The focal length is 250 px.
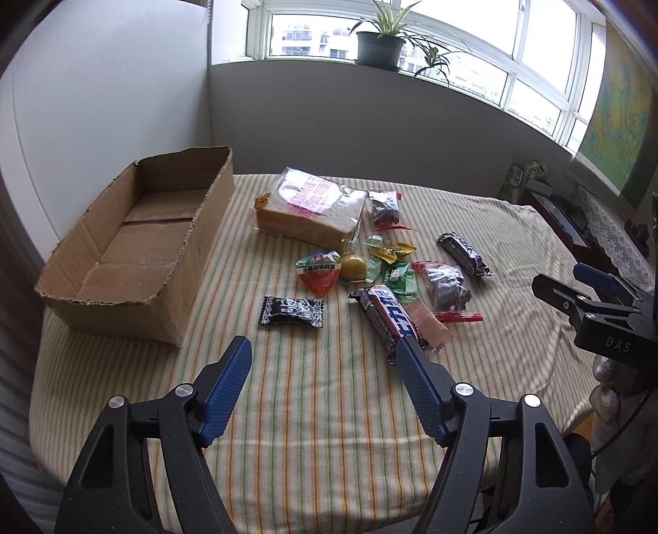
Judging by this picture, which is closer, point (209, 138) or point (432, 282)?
point (432, 282)

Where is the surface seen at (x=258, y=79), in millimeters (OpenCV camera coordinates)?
(-185, -546, 546)

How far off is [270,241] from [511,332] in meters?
0.28

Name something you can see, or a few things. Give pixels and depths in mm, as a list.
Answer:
- pink wafer packet (430, 325): 198 mm
- small black sachet (291, 312): 196 mm

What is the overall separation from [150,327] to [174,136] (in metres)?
0.51

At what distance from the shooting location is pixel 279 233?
0.27 metres

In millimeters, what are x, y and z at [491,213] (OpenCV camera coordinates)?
(299, -106, 373)

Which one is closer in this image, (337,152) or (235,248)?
(235,248)

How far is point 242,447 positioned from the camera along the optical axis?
0.426ft

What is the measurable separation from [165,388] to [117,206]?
0.26 metres

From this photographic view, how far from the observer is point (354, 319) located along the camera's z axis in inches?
8.24

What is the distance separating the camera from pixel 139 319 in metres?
0.14

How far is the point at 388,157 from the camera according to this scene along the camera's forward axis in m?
0.76

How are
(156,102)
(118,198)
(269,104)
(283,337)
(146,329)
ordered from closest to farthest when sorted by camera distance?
(146,329)
(283,337)
(118,198)
(156,102)
(269,104)

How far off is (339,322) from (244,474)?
140 mm

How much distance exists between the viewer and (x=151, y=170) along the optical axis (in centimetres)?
29.1

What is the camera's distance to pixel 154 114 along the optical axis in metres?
0.34

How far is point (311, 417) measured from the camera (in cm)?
15.1
